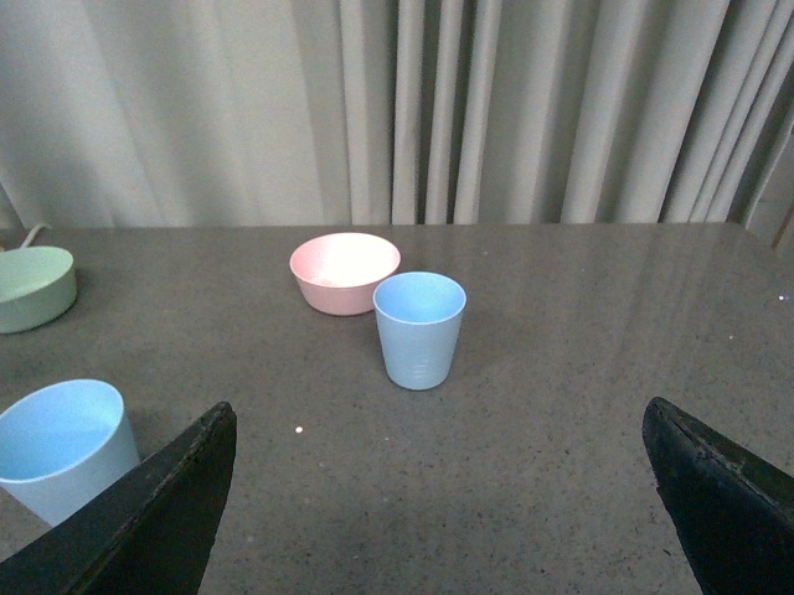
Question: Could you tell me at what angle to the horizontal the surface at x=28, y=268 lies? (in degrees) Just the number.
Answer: 46

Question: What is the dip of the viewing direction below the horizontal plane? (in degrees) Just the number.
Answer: 32

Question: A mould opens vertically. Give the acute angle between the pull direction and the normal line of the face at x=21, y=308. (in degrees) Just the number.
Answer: 87

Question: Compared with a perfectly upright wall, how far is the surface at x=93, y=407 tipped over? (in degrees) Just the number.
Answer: 9

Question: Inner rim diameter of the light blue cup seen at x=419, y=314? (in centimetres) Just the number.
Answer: 7

